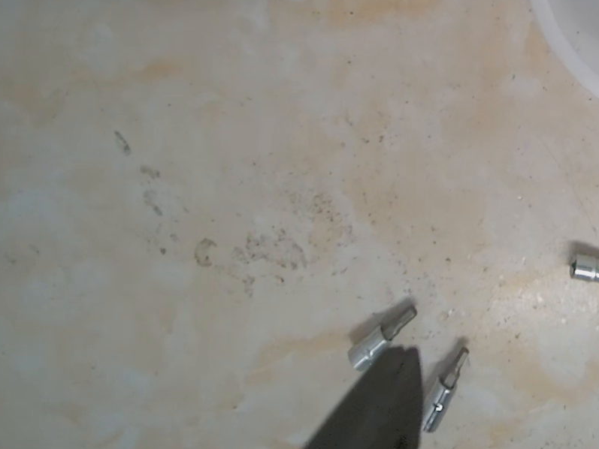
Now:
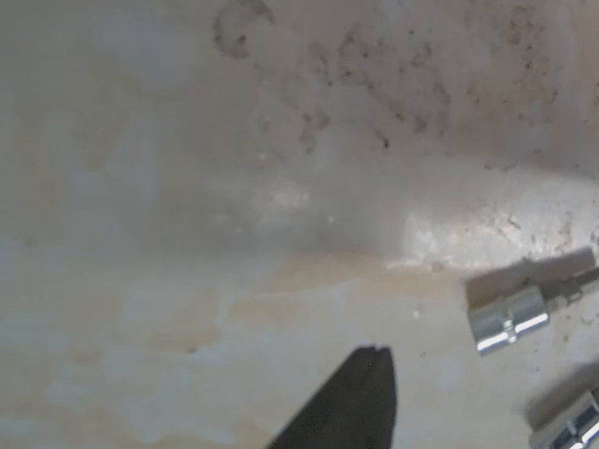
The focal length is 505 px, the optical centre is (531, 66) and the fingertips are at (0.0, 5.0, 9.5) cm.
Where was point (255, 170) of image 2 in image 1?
[232, 312]
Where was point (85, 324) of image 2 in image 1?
[187, 406]
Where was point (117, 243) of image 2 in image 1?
[188, 364]
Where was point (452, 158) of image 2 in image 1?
[315, 276]
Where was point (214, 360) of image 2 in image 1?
[246, 410]
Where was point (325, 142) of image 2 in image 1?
[255, 289]
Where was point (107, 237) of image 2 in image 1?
[183, 362]
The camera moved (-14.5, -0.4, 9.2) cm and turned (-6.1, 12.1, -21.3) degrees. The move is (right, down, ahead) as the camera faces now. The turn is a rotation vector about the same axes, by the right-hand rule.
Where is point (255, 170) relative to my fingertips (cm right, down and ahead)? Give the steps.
Same point in image 1: (232, 312)
Lens distortion: small
Without the rotation = (232, 312) rotated by (6.1, -12.1, 21.3) degrees = (7, 126)
Shift in x = 7 - 255 = -248 px
Pixels from centre = 7 - 531 = -524 px
Depth = (focal length * move right - pixels from centre * move ahead) / shift = (505 * (-14.5) - (-524) * 9.2) / (-248) = (-7322.5 - (-4820.8)) / (-248) = -2501.7 / (-248) = 10.1 cm
Right of the camera = (x - centre x) * depth / focal length = (255 - 531) * 10.1 / 505 = -5.5 cm
Down from the camera = (y - centre y) * depth / focal length = (170 - 66) * 10.1 / 505 = 2.1 cm
From the fingertips = (right, down, depth) - fingertips = (-5.5, 2.1, 10.1) - (0.0, 5.0, 9.5) = (-5.5, -2.9, 0.6) cm
Between the fingers? no
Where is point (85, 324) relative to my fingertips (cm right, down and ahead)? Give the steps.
Same point in image 1: (187, 406)
Lens distortion: small
Without the rotation = (187, 406) rotated by (6.1, -12.1, 21.3) degrees = (-86, 209)
Shift in x = -86 - 85 = -171 px
Pixels from centre = -86 - 531 = -617 px
Depth = (focal length * move right - pixels from centre * move ahead) / shift = (505 * (-14.5) - (-617) * 9.2) / (-171) = (-7322.5 - (-5676.4)) / (-171) = -1646.1 / (-171) = 9.6 cm
Right of the camera ≈ -8.5 cm
Down from the camera ≈ 4.6 cm
From the fingertips = (right, down, depth) - fingertips = (-8.5, 4.6, 9.6) - (0.0, 5.0, 9.5) = (-8.5, -0.4, 0.1) cm
Between the fingers? no
